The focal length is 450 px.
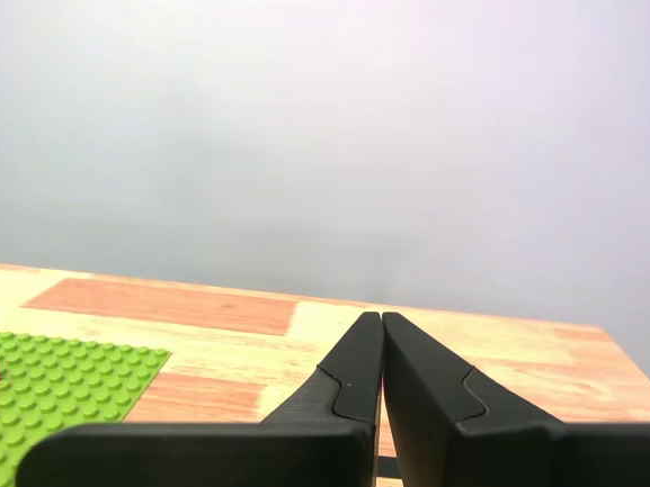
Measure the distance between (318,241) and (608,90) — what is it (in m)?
0.70

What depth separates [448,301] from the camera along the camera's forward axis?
108.2 cm

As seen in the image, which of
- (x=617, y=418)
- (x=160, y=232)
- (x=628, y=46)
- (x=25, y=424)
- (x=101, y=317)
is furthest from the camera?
(x=160, y=232)

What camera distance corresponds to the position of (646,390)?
1.309 feet

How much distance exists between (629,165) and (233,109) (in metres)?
0.86

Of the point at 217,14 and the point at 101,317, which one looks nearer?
the point at 101,317

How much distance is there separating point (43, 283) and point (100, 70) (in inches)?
25.94

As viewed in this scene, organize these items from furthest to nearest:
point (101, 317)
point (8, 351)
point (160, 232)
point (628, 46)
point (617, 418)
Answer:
point (160, 232) > point (628, 46) > point (101, 317) > point (8, 351) > point (617, 418)

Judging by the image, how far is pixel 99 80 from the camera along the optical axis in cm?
101.0

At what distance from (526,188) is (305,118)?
1.677ft

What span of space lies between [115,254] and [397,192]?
2.381 feet

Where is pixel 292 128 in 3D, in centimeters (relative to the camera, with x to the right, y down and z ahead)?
(-7.1, -25.4, 99.1)

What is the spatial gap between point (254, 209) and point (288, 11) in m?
0.43

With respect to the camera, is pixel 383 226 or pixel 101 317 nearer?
pixel 101 317

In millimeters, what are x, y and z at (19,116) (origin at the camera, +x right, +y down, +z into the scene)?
(-707, -295, 1061)

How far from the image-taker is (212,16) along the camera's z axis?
937mm

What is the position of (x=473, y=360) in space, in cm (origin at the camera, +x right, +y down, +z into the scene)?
(14.8, 11.7, 43.3)

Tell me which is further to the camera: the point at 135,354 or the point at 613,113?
the point at 613,113

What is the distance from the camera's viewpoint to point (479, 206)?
0.99 meters

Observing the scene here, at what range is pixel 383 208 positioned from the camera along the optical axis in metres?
1.03

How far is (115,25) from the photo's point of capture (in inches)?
38.10

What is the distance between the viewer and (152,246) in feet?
3.71

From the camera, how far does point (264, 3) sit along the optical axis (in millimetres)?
916
